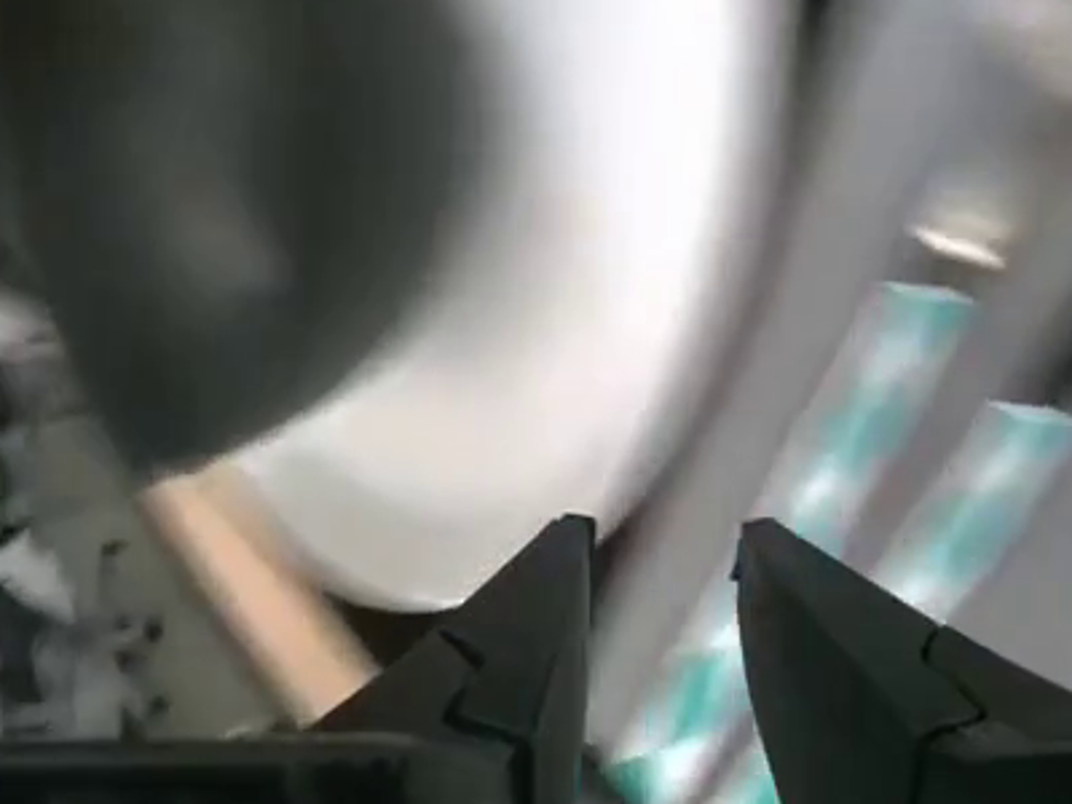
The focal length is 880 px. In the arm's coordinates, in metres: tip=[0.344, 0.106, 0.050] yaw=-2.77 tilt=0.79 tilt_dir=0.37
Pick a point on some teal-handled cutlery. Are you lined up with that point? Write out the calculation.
Teal-handled cutlery: pixel (872, 448)
Spot straight below the gripper: (853, 471)
Offset right in the image ≈ 0.003 m
Offset up in the image ≈ 0.004 m
Image right, in the arm's axes = (cos(yaw), sin(yaw)) = (cos(-2.77), sin(-2.77)) = (-0.932, -0.363)
Image up, in the arm's axes = (-sin(yaw), cos(yaw)) = (0.363, -0.932)
Move = offset right · image right + offset up · image up = 0.003 · (-0.932, -0.363) + 0.004 · (0.363, -0.932) = (-0.001, -0.005) m
New position = tip + move = (0.344, 0.106) + (-0.001, -0.005) = (0.343, 0.101) m
Length of the move = √((-0.001)² + (-0.005)²) = 0.005 m
Lined up (within 0.02 m)? 0.005 < 0.02, so yes
